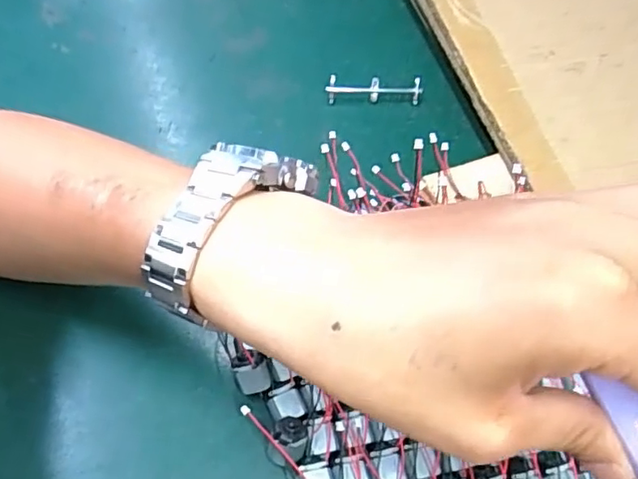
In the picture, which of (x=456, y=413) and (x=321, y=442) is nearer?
(x=456, y=413)

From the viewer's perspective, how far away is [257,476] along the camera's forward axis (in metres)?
0.313

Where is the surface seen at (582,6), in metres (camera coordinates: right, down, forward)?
(0.207, -0.183, 0.513)

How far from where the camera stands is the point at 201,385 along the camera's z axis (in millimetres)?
335

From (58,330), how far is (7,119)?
0.423ft

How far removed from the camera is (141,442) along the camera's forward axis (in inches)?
12.48

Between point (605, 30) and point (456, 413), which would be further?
point (605, 30)

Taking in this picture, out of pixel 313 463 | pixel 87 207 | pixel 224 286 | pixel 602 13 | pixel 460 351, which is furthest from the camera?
pixel 602 13

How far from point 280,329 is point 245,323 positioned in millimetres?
13

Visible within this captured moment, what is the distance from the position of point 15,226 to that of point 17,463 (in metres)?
0.139

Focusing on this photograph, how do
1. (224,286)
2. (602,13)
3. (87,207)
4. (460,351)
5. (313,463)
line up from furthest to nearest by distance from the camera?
(602,13)
(313,463)
(87,207)
(224,286)
(460,351)

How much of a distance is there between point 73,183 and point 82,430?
0.508 feet

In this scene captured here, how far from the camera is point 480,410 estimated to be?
171mm

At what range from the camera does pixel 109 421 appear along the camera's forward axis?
0.319 m

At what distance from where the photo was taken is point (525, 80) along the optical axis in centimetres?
46.6

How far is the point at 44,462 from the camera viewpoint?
302 mm

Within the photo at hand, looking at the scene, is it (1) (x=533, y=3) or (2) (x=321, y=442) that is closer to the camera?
(2) (x=321, y=442)

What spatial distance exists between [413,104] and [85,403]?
325 millimetres

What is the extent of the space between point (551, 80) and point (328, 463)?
330 mm

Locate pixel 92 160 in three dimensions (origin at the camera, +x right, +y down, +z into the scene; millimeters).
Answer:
(-100, -35, 250)

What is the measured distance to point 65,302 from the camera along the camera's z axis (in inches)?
14.04

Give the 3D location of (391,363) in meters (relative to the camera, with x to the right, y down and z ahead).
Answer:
(0.020, 0.035, 0.167)

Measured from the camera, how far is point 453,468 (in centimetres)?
31.9
